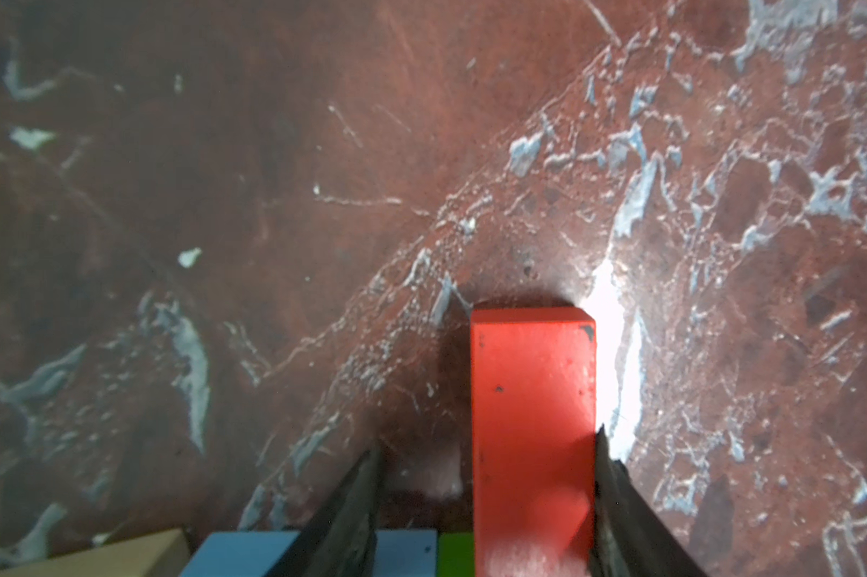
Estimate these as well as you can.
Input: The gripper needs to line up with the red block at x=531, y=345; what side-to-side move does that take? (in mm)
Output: right by 11 mm
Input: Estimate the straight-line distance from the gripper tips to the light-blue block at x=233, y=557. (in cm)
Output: 6.5 cm
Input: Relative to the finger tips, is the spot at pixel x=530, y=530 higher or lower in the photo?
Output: lower
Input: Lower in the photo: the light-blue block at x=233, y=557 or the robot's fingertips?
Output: the light-blue block at x=233, y=557
